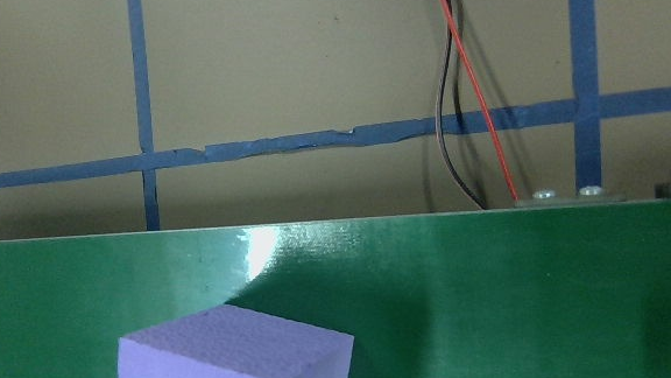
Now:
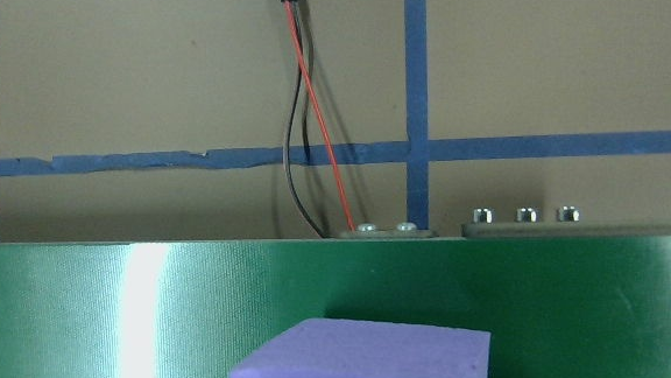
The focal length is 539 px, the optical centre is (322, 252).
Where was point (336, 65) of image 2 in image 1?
[489, 24]
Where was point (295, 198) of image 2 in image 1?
[451, 170]
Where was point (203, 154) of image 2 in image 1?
[350, 132]
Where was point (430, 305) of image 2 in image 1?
[626, 276]
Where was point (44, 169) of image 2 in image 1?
[198, 159]
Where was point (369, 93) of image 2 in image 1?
[528, 50]
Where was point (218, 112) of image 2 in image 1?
[363, 87]
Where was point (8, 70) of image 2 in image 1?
[161, 67]
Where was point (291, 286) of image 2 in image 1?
[464, 260]
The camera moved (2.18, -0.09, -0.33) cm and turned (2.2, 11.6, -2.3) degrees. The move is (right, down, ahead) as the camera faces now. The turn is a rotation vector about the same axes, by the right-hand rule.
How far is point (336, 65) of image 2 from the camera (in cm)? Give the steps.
Same point in image 1: (489, 24)
Lens distortion: small
With the camera's turn undone = (489, 24) rotated by (-2.2, -11.6, 2.3) degrees = (381, 61)
Parallax in x = 381 - 336 = 45 px
Pixels from centre = 381 - 322 = 59 px
Depth = (focal length * move right - pixels from centre * move ahead) / parallax = (539 * 2.18 - 59 * (-0.33)) / 45 = (1175.02 - (-19.47)) / 45 = 1194.49 / 45 = 26.5 cm
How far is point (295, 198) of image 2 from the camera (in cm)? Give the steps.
Same point in image 1: (451, 170)
Lens distortion: small
With the camera's turn undone = (451, 170) rotated by (-2.2, -11.6, 2.3) degrees = (342, 196)
Parallax in x = 342 - 295 = 47 px
Pixels from centre = 342 - 322 = 20 px
Depth = (focal length * move right - pixels from centre * move ahead) / parallax = (539 * 2.18 - 20 * (-0.33)) / 47 = (1175.02 - (-6.6)) / 47 = 1181.62 / 47 = 25.1 cm
